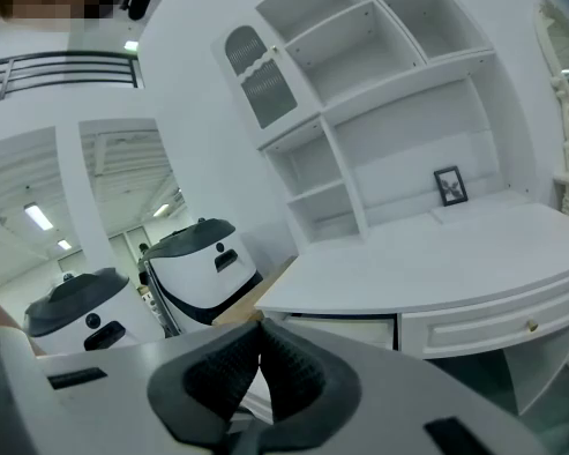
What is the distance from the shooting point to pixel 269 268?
1278mm

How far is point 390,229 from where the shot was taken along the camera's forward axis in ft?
2.298

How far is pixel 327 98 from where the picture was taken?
73.6 cm

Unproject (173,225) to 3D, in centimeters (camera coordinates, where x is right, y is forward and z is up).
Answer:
(-430.8, 597.8, 9.1)

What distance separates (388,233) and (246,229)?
930 mm

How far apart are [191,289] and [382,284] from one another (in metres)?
0.794

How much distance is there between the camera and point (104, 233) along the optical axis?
93.0 centimetres

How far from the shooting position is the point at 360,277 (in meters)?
0.461

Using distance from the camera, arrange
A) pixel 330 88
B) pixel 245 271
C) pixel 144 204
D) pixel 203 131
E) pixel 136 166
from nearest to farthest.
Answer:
pixel 330 88, pixel 245 271, pixel 203 131, pixel 136 166, pixel 144 204

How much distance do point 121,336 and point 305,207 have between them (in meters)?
1.012

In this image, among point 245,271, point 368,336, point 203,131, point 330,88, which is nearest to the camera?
point 368,336

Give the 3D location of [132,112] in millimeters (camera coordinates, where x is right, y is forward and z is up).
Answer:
(-1522, 1208, 1223)

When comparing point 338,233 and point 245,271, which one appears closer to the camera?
point 338,233

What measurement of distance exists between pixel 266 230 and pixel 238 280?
0.401 meters

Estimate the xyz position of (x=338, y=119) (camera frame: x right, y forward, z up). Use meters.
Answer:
(0.249, 0.701, 0.474)

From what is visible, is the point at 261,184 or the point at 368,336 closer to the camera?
the point at 368,336

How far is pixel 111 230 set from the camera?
3989mm

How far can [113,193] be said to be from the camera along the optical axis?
8.621 ft

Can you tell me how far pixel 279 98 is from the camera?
0.601m

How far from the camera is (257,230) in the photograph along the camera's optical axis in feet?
4.013

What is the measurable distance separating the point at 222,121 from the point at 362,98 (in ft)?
3.084

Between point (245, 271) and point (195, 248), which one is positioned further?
point (245, 271)

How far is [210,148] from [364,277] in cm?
130.9
